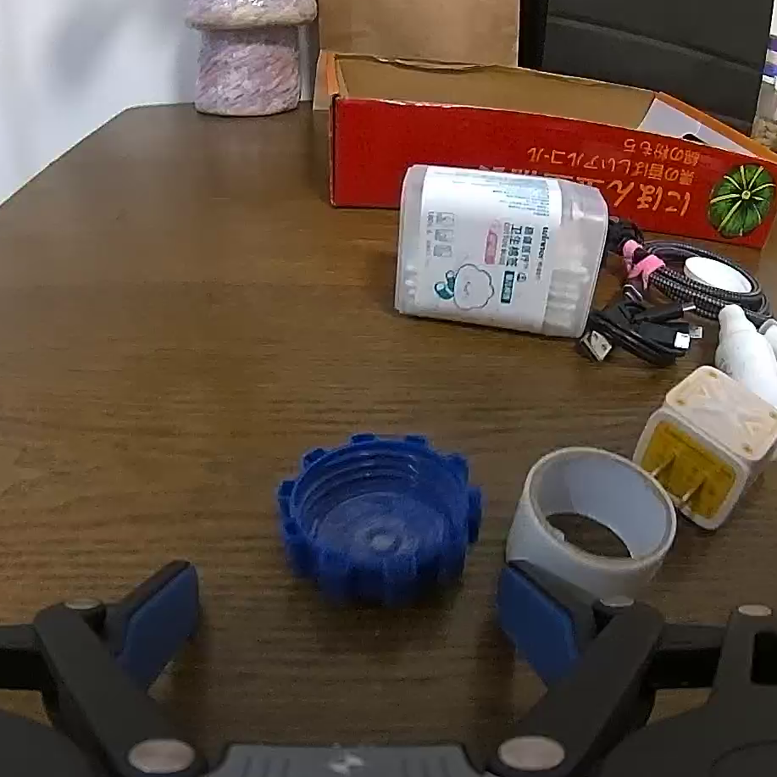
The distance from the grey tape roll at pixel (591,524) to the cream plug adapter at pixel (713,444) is 0.047 m.
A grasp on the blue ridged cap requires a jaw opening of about 0.054 m.
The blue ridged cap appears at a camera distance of 0.172 m.
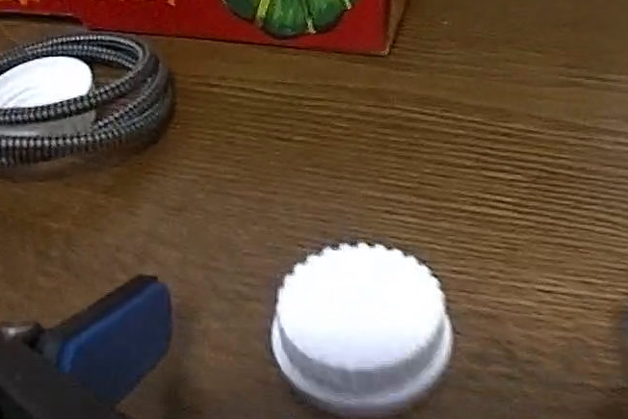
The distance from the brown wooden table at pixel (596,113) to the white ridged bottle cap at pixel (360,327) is 0.134 m.
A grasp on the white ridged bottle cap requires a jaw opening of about 0.040 m.
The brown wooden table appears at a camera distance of 0.249 m.
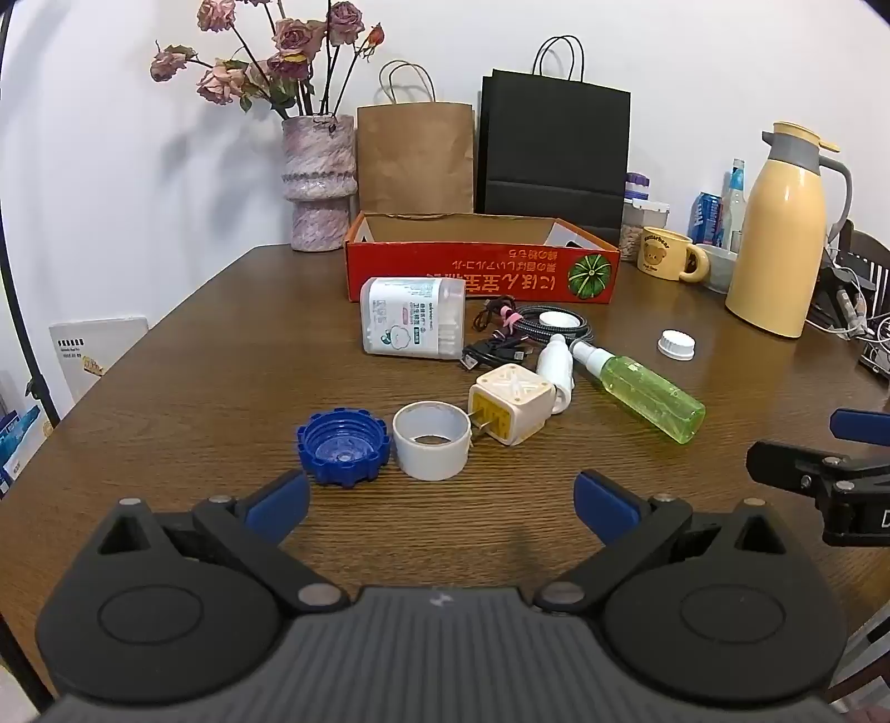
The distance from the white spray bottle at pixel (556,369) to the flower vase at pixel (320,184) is 0.524 m.
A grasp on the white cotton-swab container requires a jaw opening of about 0.084 m.
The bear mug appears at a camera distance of 0.622 m.
